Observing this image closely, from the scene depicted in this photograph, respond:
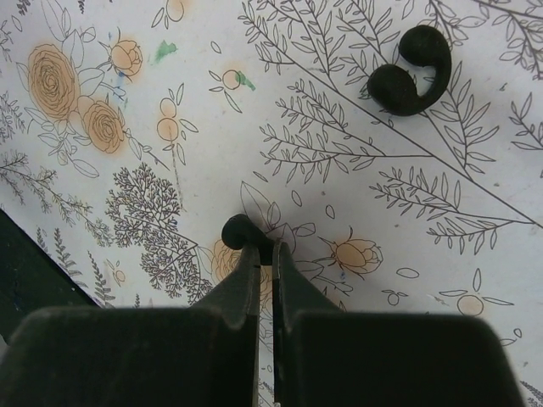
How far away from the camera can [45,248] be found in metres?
0.230

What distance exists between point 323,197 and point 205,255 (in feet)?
0.236

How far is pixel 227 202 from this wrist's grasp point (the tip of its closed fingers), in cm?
3.1

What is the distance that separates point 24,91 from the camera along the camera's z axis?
7.58 inches

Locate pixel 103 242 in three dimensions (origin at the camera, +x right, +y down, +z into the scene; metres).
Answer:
(-0.103, 0.022, 0.203)

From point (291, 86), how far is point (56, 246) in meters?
0.194

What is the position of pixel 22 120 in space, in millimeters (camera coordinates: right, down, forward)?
(-152, -53, 200)

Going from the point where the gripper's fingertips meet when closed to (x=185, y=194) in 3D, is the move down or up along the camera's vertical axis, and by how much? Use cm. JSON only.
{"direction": "up", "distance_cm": 2.5}

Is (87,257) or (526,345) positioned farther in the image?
(87,257)

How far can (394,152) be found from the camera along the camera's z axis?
0.404ft

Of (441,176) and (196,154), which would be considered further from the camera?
(196,154)

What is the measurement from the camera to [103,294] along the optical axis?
0.219 metres

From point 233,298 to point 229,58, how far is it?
10.0 cm

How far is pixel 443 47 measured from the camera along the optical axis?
0.335 feet

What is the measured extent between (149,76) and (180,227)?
7.5 cm

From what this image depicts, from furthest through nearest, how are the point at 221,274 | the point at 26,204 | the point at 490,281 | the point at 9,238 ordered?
the point at 9,238, the point at 26,204, the point at 221,274, the point at 490,281

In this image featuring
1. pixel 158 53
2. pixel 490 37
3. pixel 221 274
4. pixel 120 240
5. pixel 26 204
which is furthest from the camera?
pixel 26 204

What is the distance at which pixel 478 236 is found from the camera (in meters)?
0.120

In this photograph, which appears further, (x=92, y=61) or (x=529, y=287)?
(x=92, y=61)

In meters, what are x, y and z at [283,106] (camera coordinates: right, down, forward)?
(0.005, -0.041, 0.135)

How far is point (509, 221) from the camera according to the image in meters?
0.115

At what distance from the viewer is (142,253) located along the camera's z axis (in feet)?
0.631

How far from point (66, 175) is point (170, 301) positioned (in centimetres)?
9.8

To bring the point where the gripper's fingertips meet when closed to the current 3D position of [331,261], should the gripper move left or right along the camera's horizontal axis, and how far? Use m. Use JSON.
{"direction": "right", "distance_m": 0.028}

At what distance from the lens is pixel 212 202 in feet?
0.532

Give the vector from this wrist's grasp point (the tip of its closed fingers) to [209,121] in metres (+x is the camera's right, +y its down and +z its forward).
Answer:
(-0.027, -0.058, 0.001)
